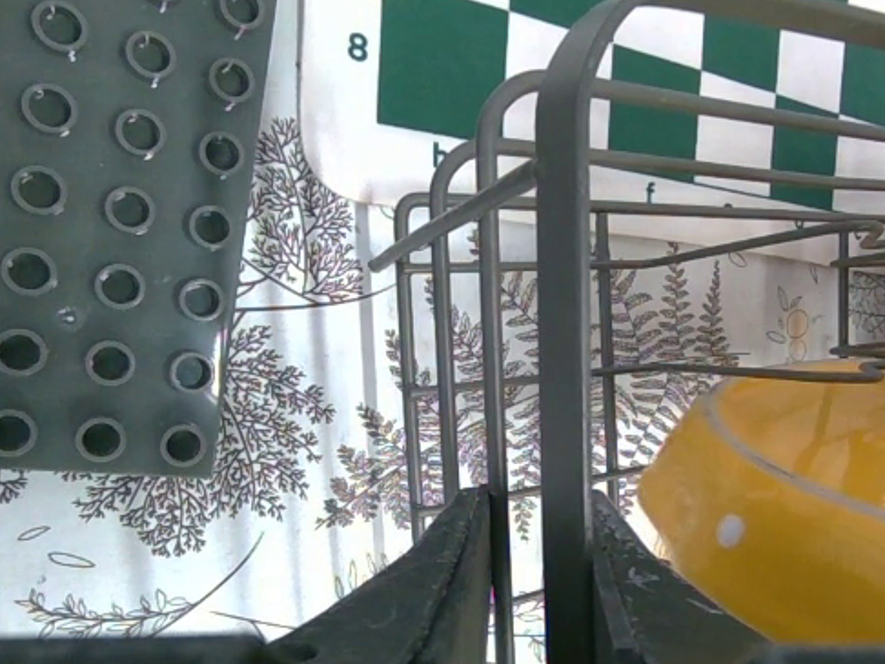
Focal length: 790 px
[request] Is the dotted yellow-orange plate located at (796, 512) on the left or right of the gripper as seen in the photo?
[reply] right
[request] Which side would I find the chessboard located at (421, 30) on relative to my fingers, left or right?
[reply] left
[request] Does the direction the gripper faces take it within 5 centimeters of the dish rack located at (561, 102)?
[reply] no
[request] Looking at this photo, what's the depth of the chessboard located at (421, 30) (centimetres)?
[reply] 20 centimeters
